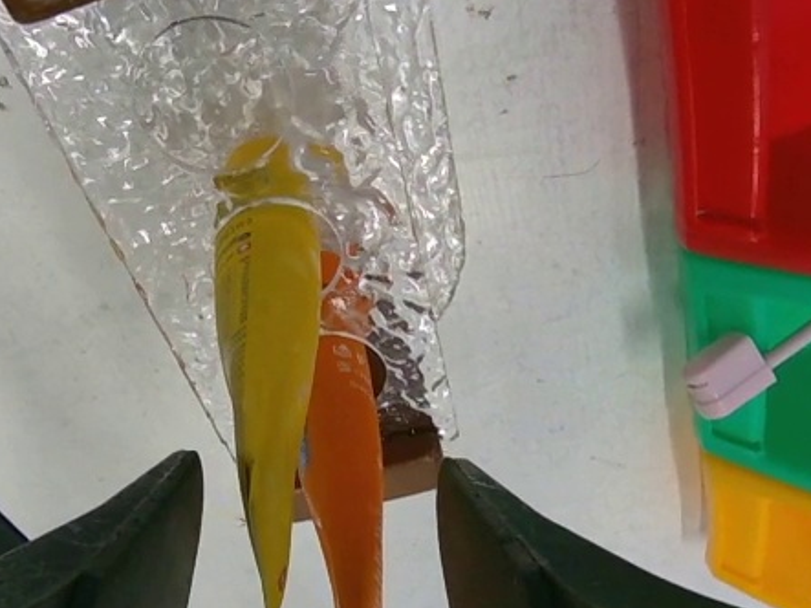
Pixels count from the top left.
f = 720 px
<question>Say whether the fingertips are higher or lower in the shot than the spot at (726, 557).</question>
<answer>The fingertips are higher in the shot.</answer>
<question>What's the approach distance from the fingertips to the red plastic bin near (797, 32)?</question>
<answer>6.1 in more.</answer>
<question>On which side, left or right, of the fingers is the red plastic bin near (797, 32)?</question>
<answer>Hmm, right.</answer>
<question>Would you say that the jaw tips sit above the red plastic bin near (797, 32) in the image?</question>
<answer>No.</answer>
